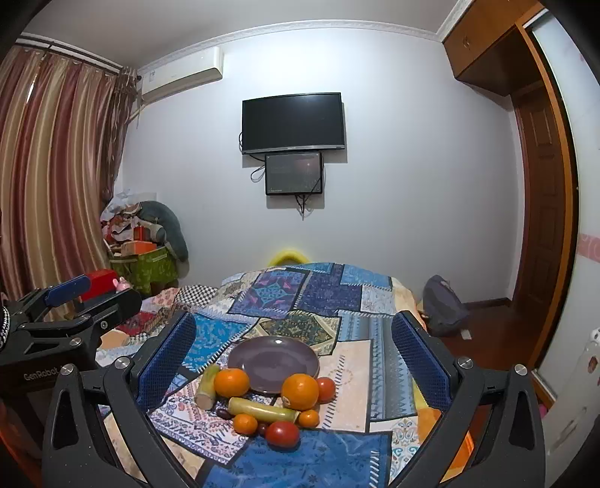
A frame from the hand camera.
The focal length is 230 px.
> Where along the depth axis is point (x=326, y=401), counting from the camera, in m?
0.35 meters.
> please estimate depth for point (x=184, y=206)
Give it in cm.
175 centimeters.
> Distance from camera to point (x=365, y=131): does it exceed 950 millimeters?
Yes.
